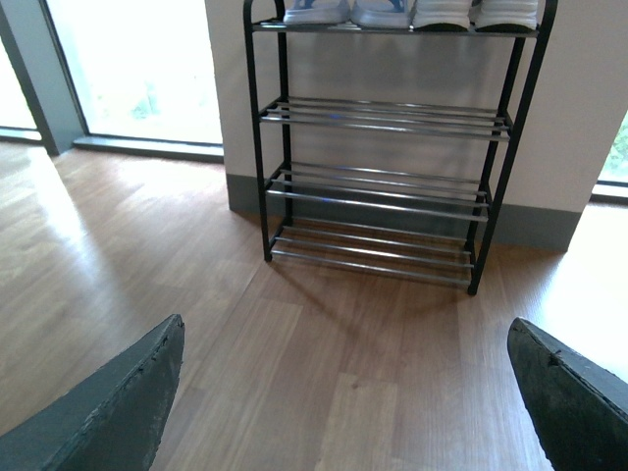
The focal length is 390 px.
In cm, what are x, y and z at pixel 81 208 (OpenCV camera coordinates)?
(-73.3, -10.0, 122.5)

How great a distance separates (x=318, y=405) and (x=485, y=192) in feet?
2.057

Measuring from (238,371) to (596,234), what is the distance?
1034 millimetres

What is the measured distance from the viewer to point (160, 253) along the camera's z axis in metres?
1.018

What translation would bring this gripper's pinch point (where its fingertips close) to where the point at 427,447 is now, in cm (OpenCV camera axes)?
(16.5, 29.5, 49.2)

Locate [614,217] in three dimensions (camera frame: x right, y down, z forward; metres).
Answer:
(0.902, -0.068, 1.161)

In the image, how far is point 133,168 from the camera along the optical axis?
1.479 m

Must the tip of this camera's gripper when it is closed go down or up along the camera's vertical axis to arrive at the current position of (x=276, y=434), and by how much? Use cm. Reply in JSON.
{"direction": "down", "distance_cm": 28.4}

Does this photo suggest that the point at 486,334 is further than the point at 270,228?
No

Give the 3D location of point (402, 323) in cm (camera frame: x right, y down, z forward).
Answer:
(18.4, 17.2, 80.9)

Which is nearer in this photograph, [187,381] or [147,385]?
[147,385]

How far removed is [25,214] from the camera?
3.914 ft

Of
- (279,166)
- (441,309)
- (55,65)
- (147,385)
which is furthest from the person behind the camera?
(55,65)

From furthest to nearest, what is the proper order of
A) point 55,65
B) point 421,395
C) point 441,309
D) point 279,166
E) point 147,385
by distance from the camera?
1. point 55,65
2. point 279,166
3. point 441,309
4. point 421,395
5. point 147,385

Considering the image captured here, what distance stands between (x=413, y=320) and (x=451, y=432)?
24.3cm

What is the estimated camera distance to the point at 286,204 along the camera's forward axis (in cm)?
113.3

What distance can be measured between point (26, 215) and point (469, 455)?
1336mm

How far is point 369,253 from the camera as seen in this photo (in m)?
0.989

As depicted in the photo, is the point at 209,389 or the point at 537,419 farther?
the point at 209,389

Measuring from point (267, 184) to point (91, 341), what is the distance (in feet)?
1.721

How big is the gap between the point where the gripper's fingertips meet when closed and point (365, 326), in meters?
0.724

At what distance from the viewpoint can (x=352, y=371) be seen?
2.325 ft

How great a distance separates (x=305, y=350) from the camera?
29.52 inches

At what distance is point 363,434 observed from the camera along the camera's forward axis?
2.007 ft

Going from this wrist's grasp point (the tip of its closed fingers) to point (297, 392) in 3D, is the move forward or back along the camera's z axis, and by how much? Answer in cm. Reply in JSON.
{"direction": "forward", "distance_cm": 57.3}

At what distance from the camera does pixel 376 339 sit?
77.3 cm

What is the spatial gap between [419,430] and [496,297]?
0.387 meters
